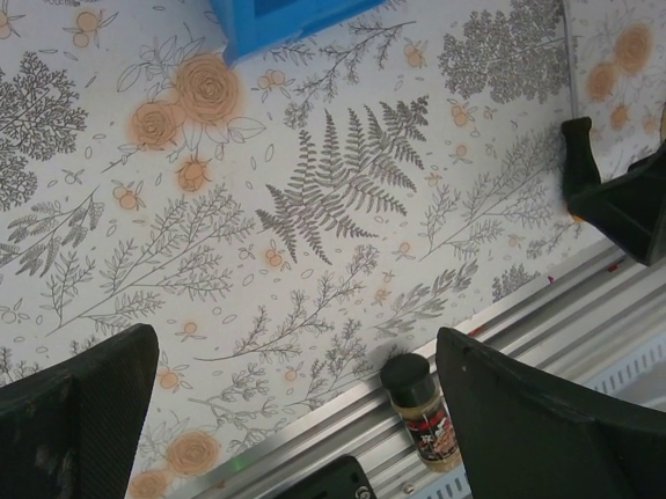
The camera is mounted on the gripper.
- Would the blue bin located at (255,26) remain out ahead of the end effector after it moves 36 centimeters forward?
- nope
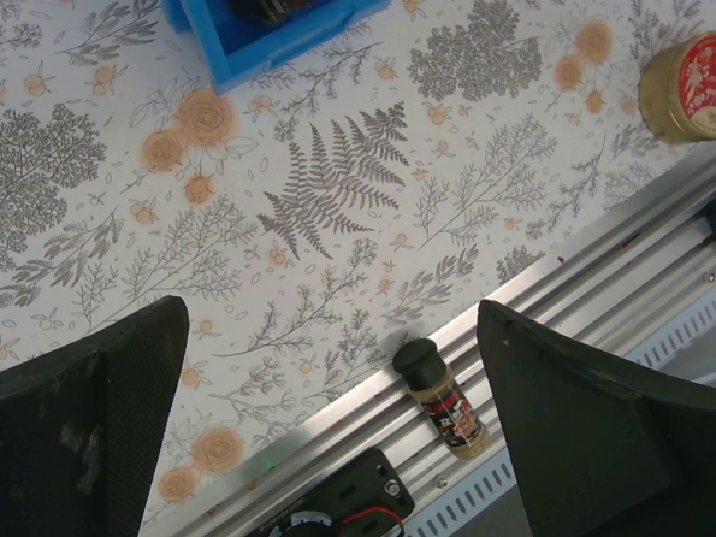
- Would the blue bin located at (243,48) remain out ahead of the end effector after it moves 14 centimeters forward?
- yep
